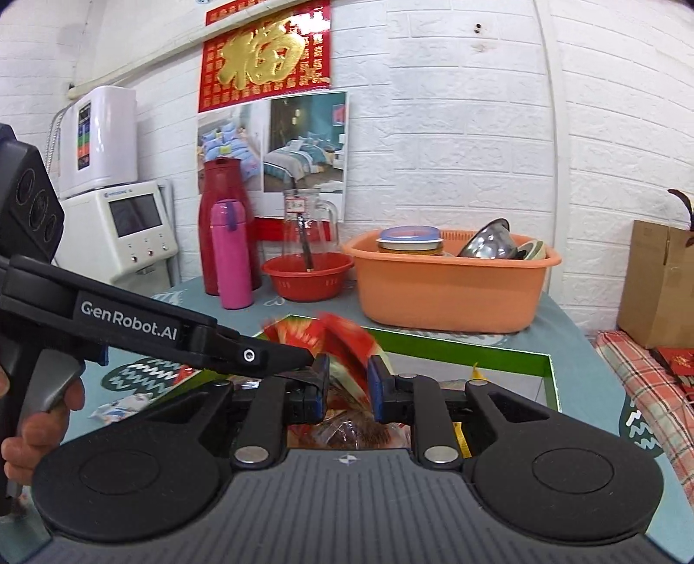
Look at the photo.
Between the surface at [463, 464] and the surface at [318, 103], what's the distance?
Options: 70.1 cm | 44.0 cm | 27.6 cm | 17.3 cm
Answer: 70.1 cm
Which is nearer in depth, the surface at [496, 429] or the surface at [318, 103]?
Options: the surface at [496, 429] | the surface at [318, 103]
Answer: the surface at [496, 429]
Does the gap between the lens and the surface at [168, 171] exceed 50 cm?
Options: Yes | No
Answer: Yes
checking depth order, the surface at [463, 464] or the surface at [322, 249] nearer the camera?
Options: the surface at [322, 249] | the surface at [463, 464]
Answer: the surface at [463, 464]
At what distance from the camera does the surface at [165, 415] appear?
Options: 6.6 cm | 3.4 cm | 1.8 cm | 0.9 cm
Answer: 6.6 cm
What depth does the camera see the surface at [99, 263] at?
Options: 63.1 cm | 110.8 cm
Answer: 63.1 cm
